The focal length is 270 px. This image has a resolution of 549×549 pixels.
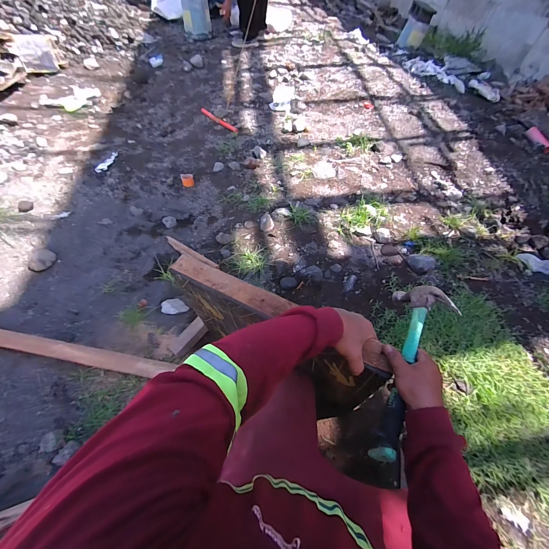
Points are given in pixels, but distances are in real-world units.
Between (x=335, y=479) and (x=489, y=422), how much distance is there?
1.967ft

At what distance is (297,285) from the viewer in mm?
1116

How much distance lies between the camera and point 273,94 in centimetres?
213.3

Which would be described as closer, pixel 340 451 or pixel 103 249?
pixel 340 451

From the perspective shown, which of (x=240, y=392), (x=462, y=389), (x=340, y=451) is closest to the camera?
(x=240, y=392)

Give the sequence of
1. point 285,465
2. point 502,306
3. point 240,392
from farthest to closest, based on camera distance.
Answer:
point 502,306 → point 285,465 → point 240,392

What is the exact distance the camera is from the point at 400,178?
1.650m

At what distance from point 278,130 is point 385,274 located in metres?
1.298

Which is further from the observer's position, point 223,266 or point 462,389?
point 223,266

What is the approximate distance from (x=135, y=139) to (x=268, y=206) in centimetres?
102.8

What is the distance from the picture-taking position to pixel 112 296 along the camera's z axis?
3.420 ft

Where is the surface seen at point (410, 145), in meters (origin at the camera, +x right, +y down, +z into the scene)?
(0.902, -0.855, 1.816)

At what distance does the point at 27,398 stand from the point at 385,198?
1710 mm

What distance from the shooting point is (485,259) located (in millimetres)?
1292

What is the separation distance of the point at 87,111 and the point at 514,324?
9.021 ft

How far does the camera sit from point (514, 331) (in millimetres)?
1034

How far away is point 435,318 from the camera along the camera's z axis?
1.049 meters

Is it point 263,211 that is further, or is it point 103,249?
point 263,211

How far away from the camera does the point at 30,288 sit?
1032 millimetres

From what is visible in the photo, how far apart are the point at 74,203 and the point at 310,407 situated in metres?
1.437

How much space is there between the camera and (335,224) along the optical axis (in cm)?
137.9

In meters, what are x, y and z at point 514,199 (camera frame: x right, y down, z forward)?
(1.368, -0.430, 1.565)

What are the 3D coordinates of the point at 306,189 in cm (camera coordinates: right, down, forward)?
(18.2, -47.8, 154.8)
